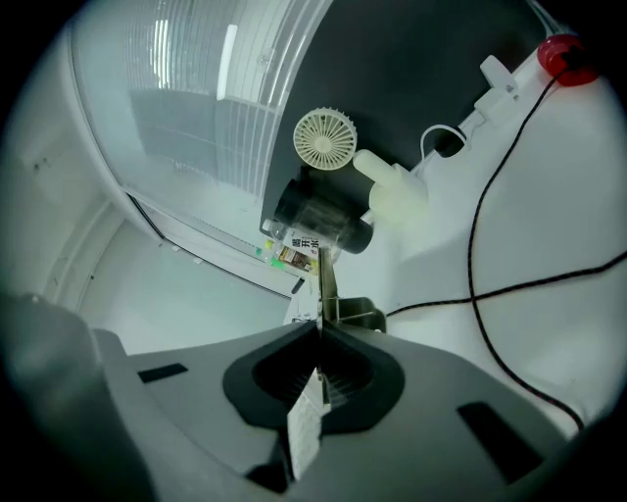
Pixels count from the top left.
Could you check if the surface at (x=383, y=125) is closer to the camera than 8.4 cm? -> No
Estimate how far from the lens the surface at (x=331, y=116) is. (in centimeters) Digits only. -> 14.2
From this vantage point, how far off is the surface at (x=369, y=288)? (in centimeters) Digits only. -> 22.8
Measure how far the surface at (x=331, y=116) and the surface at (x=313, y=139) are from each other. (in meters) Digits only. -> 0.042
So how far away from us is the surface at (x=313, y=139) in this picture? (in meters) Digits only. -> 0.176
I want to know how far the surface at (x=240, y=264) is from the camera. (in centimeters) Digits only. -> 165.4
